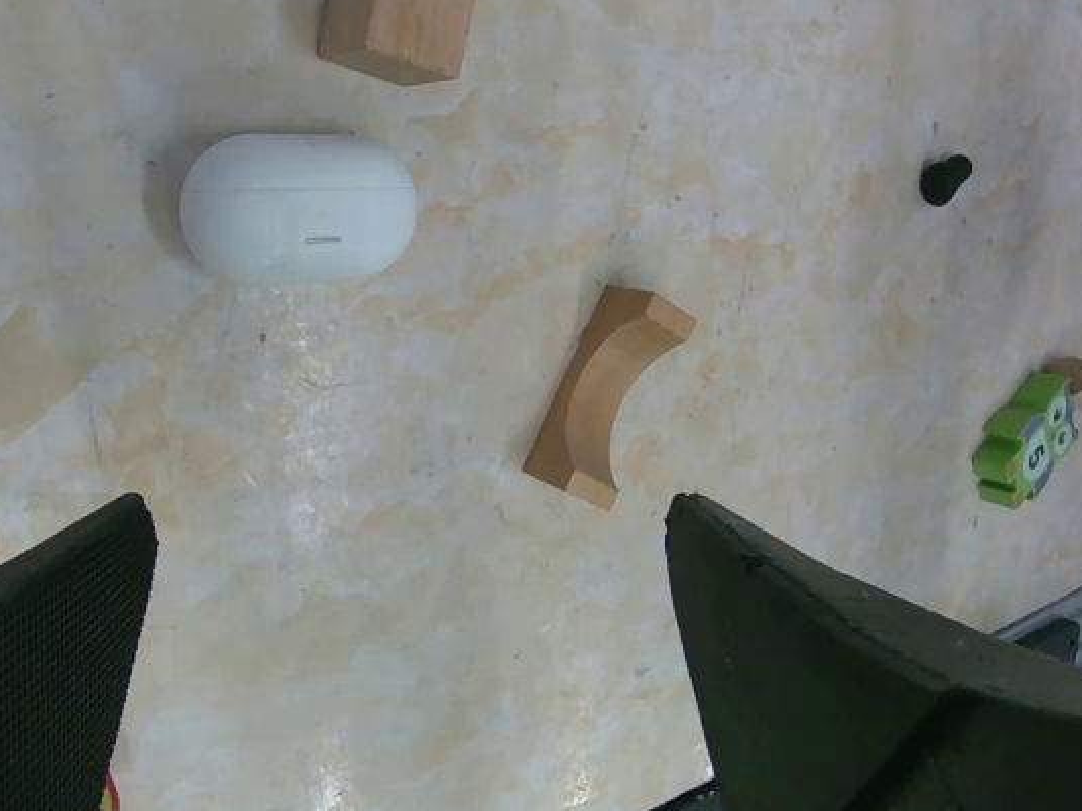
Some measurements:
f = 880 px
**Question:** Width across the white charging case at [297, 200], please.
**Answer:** That'd be about 0.04 m.

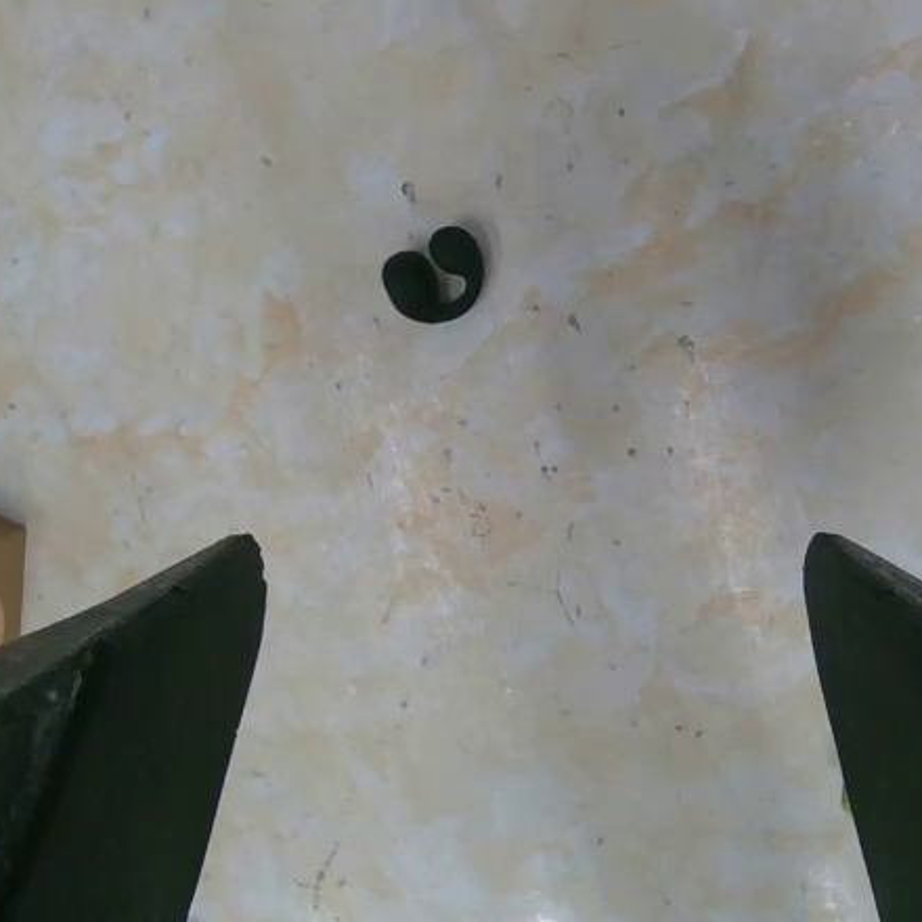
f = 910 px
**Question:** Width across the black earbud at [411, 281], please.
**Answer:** That'd be about 0.02 m.

